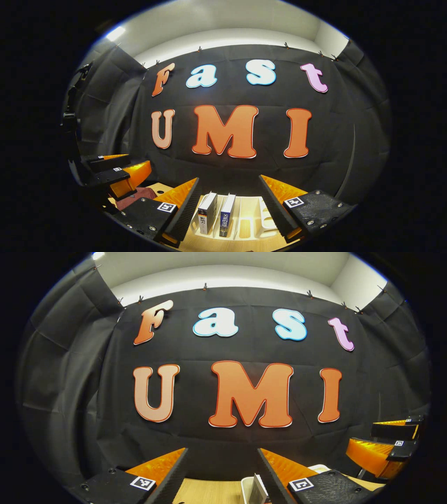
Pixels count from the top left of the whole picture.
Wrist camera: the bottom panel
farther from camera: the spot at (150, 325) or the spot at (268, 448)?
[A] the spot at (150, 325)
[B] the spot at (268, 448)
[A] the spot at (150, 325)

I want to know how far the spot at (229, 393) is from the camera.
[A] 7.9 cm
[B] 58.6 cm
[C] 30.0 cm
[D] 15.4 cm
[B] 58.6 cm

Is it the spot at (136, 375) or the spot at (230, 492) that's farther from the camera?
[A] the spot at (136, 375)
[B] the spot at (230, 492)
[A] the spot at (136, 375)

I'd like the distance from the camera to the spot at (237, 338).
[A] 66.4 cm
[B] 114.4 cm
[A] 66.4 cm

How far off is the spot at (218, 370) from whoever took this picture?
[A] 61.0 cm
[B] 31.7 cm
[A] 61.0 cm

